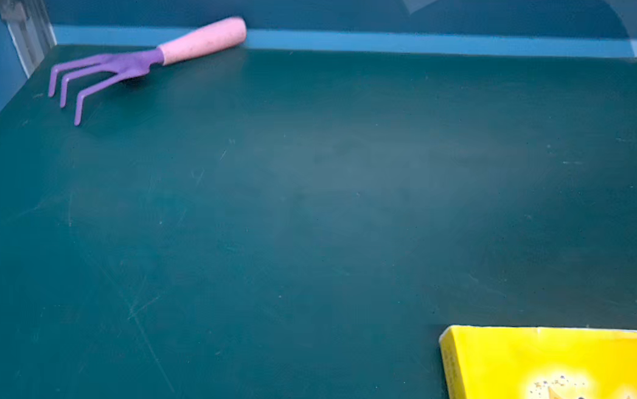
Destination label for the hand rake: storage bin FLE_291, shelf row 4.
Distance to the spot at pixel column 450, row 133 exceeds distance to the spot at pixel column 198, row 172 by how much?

5.6 centimetres

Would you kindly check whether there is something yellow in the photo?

Yes, there is.

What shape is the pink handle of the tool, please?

Roughly cylindrical

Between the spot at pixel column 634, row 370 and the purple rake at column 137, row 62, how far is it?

39.1 centimetres

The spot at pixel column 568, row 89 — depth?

40.3 centimetres

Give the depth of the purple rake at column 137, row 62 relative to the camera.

36.2 centimetres

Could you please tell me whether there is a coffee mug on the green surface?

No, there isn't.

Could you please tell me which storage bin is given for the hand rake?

The storage bin given for the hand rake is FLE_291.

